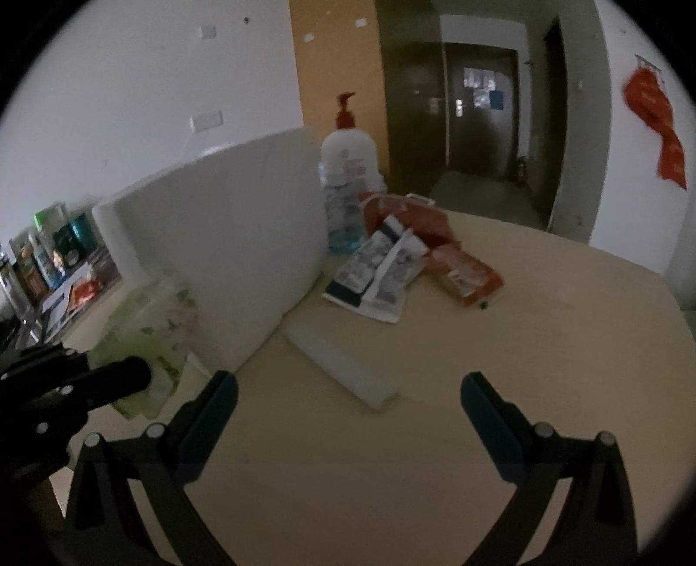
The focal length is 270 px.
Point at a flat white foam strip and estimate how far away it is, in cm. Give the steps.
Pixel: (344, 362)
Edge pixels: (329, 376), (348, 352)
Size in pixels = sqrt((348 - 329)^2 + (376 - 352)^2) = 31 px
Physical size: about 2.4 cm
Distance from the camera = focal length * physical size / size in pixels = 270 * 2.4 / 31 = 20.9 cm
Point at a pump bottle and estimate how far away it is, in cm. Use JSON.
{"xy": [348, 153], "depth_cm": 32.0}
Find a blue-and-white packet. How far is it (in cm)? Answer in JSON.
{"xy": [379, 270], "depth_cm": 26.2}
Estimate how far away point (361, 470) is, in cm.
13.9
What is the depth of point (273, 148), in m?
0.175
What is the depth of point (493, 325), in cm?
21.7
